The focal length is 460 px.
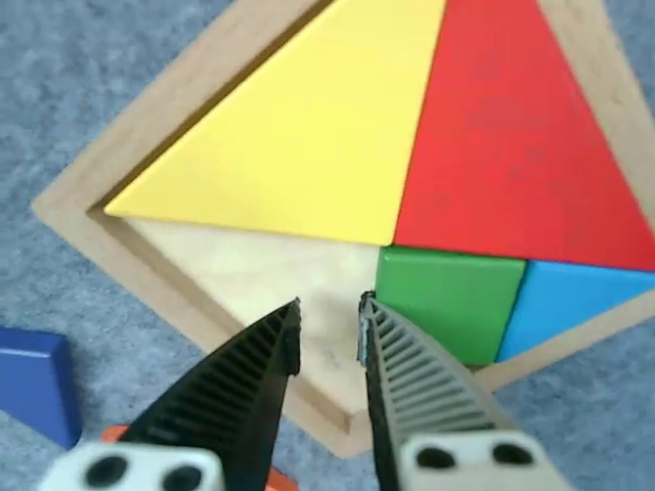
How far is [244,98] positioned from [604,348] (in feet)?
0.402

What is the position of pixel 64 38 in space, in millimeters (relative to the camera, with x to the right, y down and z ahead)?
(-55, -44, 98)

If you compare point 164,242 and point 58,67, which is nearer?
point 58,67

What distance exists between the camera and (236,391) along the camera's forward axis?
93 mm

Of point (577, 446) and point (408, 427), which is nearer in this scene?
point (408, 427)

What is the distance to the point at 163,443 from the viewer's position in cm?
8.0

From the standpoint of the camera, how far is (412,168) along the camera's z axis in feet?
0.328

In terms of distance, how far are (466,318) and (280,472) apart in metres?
0.100

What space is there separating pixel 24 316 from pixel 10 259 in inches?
0.81

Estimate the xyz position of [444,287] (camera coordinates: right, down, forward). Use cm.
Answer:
(2.9, 1.0, 11.4)

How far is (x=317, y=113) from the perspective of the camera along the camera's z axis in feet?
0.311

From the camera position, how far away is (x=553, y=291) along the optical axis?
0.379ft

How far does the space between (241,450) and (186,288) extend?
5.8cm

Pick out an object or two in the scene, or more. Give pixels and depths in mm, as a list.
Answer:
- light blue triangle [564,303]: 118 mm
- yellow triangle [297,154]: 100 mm
- red triangle [501,154]: 98 mm

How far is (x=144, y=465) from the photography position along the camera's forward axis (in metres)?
0.071

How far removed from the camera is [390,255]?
0.111m

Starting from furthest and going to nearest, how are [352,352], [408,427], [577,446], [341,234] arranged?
[577,446], [352,352], [341,234], [408,427]

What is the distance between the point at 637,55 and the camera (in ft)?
0.313
